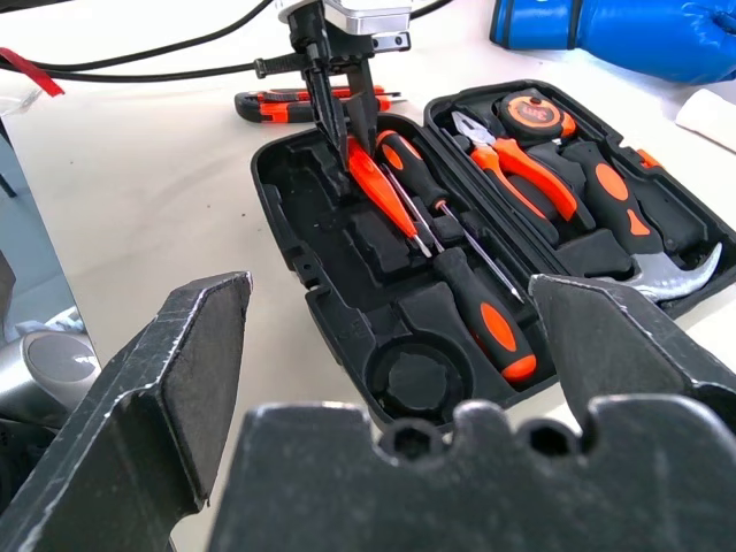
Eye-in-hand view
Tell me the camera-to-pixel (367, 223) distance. 0.295 m
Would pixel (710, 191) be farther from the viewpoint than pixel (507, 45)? No
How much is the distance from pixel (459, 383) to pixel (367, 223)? 0.117 m
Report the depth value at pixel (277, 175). 0.332 m
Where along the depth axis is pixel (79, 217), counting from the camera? 0.317 m
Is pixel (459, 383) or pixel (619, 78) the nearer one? Pixel (459, 383)
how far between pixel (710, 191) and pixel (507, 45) 0.245 m
